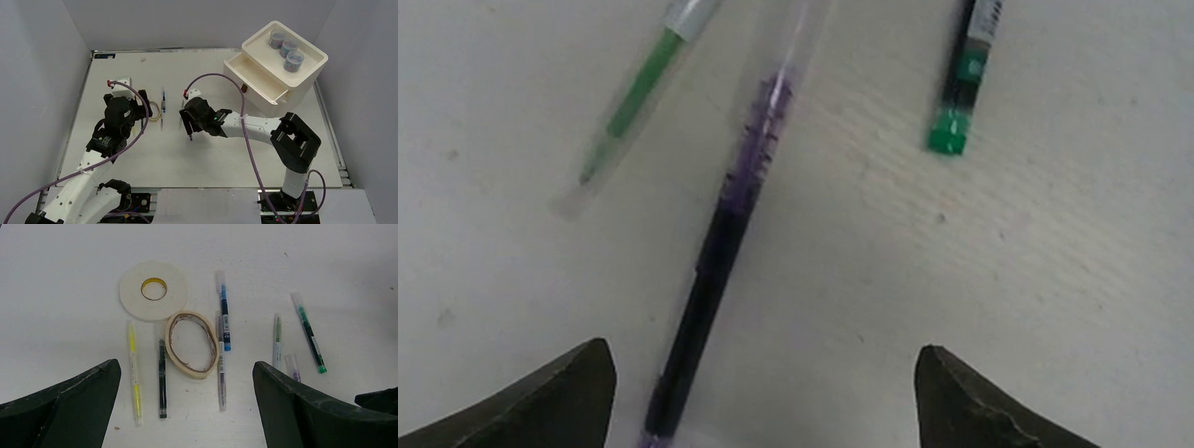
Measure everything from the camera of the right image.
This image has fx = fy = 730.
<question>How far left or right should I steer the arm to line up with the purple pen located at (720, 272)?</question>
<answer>14 mm left</answer>
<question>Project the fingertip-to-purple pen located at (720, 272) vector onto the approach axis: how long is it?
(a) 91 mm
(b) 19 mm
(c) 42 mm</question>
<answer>(c) 42 mm</answer>
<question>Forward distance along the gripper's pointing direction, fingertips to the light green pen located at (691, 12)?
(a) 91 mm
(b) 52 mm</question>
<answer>(a) 91 mm</answer>
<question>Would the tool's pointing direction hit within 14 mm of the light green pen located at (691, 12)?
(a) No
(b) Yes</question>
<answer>(a) No</answer>
